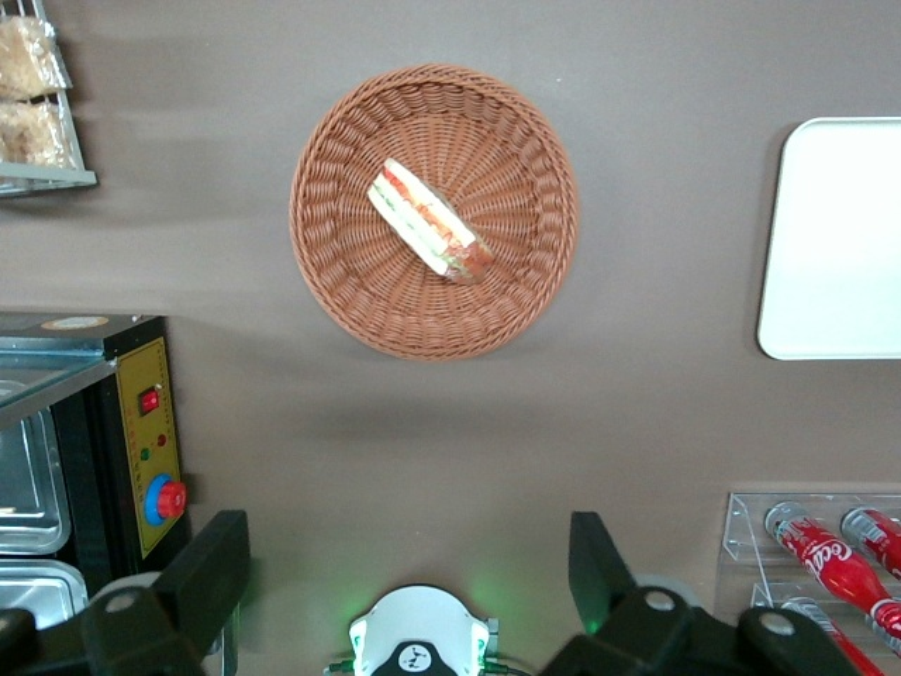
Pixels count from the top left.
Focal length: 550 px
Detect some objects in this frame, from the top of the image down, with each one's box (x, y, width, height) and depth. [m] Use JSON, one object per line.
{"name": "round wicker basket", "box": [290, 65, 287, 296], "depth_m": 0.570}
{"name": "packaged bread", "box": [0, 103, 76, 66], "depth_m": 0.546}
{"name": "white tray", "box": [759, 118, 142, 241], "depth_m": 0.619}
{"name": "packaged bread", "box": [367, 158, 127, 126], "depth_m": 0.515}
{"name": "black yellow oven", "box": [0, 313, 190, 283], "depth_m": 0.539}
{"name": "silver metal tray", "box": [0, 411, 70, 145], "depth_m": 0.558}
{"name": "clear plastic bin", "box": [714, 493, 187, 182], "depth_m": 0.718}
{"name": "red soda bottle", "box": [764, 501, 137, 137], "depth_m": 0.597}
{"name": "silver metal tray", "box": [0, 559, 87, 71], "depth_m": 0.575}

